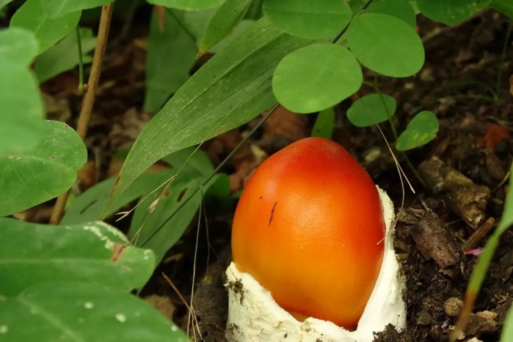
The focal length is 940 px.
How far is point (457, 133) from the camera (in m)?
0.372
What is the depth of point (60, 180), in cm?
27.8
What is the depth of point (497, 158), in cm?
35.8
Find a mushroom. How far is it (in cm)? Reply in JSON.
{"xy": [313, 266], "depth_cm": 28.0}
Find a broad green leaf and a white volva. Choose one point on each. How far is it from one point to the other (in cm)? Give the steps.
Broad green leaf: at (212, 99), depth ≈ 31.0 cm
White volva: at (313, 334), depth ≈ 28.6 cm
Gap across the image ≈ 8.2 cm
Depth gap = 31.0 - 28.6 = 2.4 cm
Distance = √(gap across the image² + depth gap²) = √(8.2² + 2.4²) = 8.5 cm
